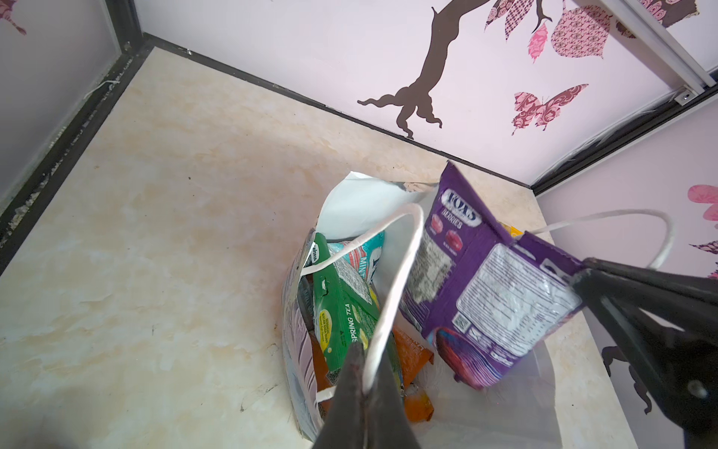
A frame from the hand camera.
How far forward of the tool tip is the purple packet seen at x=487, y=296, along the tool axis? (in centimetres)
That'd be 8.2 centimetres.
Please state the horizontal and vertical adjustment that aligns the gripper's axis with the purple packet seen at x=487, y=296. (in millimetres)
Move the gripper 96 millimetres right and 50 millimetres down.
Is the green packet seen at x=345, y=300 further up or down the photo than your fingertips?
In the photo, the green packet seen at x=345, y=300 appears further up.
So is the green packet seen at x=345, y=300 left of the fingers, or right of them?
Hmm, left.
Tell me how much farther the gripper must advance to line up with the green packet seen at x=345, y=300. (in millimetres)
114 millimetres from the fingertips.
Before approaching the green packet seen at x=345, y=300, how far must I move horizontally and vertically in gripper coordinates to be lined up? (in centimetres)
The alignment correction needed for the green packet seen at x=345, y=300 in the gripper's frame is 1.4 centimetres left and 8.4 centimetres down.
